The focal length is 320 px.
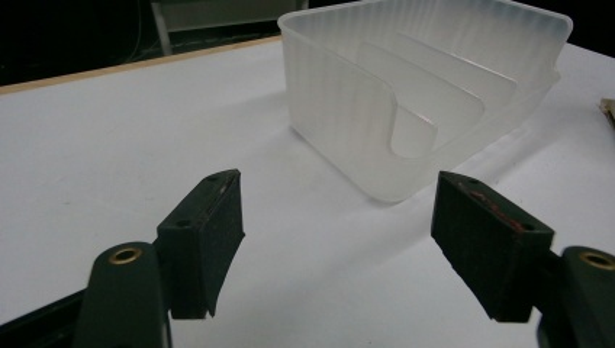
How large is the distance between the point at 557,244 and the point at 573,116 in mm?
198

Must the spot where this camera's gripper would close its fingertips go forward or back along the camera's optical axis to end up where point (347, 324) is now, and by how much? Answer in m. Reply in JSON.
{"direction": "forward", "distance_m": 0.053}

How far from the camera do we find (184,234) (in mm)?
67

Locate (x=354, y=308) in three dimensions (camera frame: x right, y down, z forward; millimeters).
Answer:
(26, 74, 173)

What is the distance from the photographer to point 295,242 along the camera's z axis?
0.200 meters

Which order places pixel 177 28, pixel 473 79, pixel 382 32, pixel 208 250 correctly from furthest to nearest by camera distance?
pixel 177 28, pixel 382 32, pixel 473 79, pixel 208 250

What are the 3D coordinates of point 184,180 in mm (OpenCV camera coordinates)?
(-91, 5, 234)

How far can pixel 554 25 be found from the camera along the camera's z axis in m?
0.275

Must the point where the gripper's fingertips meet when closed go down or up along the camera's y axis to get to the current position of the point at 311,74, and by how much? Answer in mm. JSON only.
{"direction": "up", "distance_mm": 76}

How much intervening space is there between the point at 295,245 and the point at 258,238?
0.078 ft

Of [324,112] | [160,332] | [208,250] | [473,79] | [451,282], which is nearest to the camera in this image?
[160,332]

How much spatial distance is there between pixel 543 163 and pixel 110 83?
0.422 meters

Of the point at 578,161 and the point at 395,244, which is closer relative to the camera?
the point at 395,244

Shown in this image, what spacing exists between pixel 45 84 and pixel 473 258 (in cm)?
40.3

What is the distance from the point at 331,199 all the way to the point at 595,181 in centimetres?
22.4

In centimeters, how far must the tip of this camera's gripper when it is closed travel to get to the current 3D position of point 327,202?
11.4

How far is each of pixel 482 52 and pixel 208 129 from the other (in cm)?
28.5

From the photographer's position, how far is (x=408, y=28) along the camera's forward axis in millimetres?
318

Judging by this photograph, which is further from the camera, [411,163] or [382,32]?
[382,32]

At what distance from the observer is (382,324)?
0.167m

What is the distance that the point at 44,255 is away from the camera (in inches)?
7.25

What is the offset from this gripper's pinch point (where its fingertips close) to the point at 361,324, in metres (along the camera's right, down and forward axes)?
(0.019, 0.072, 0.053)

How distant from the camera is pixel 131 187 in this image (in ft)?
0.740

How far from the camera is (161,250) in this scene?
6.9cm

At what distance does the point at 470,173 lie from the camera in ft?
0.843

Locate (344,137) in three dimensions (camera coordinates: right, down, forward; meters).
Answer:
(0.026, -0.026, 0.220)

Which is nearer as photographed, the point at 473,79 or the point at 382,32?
the point at 473,79
